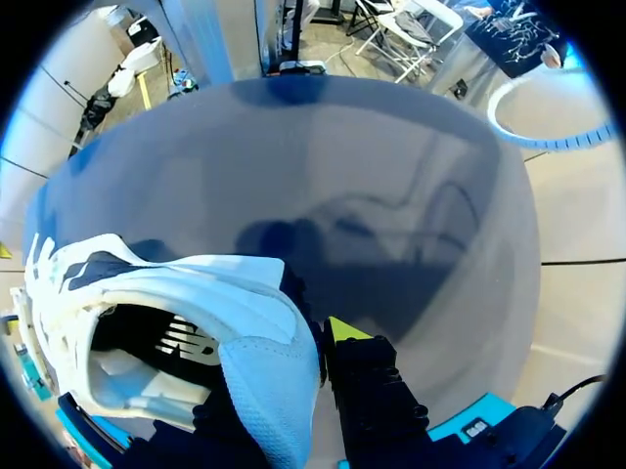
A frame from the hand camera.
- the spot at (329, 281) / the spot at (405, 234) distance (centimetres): 11
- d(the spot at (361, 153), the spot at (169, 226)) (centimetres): 25
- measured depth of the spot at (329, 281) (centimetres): 22
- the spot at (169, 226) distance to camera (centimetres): 21
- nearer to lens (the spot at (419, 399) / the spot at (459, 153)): spot at (419, 399)
